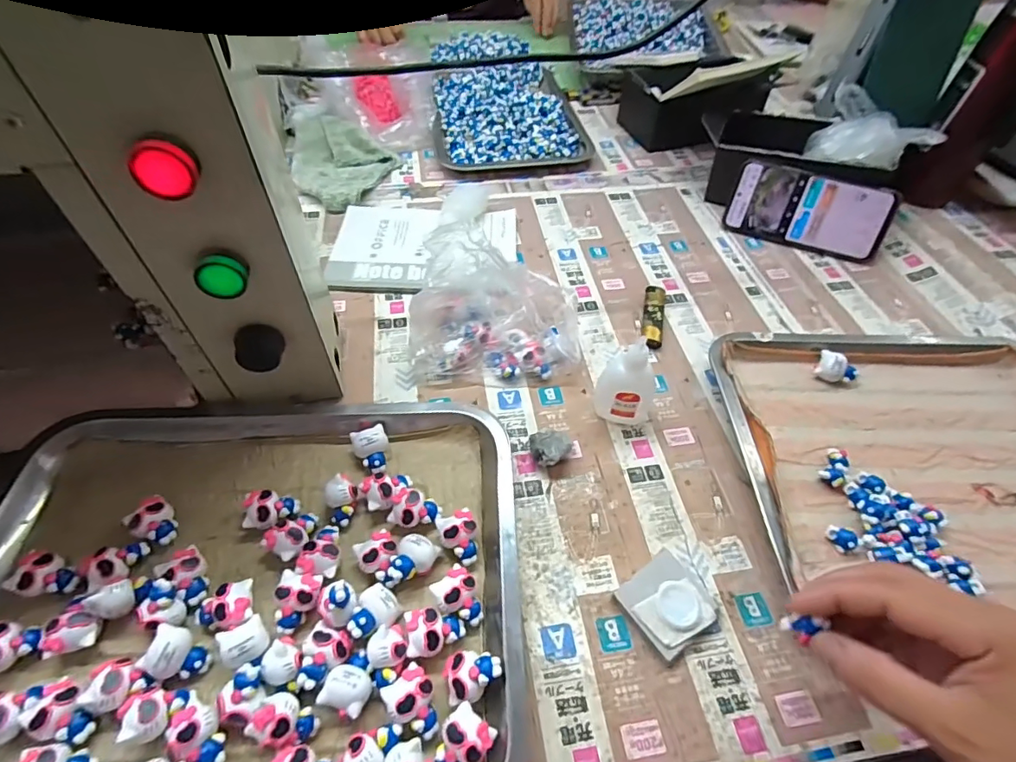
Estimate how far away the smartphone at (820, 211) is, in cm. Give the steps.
Edges: (732, 194), (887, 230)
Real size across the line of sight ≈ 18.3 cm
Apparent size = sqrt((887 - 732)^2 + (230 - 194)^2) = 159 px
Focal length ≈ 500 px
Distance = focal length * real size / apparent size = 500 * 18.3 / 159 = 57.5 cm
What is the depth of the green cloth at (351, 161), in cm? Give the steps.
Edges: (290, 161), (399, 161)
Real size across the line of sight ≈ 14.2 cm
Apparent size = 399 - 290 = 109 px
Distance = focal length * real size / apparent size = 500 * 14.2 / 109 = 65.1 cm
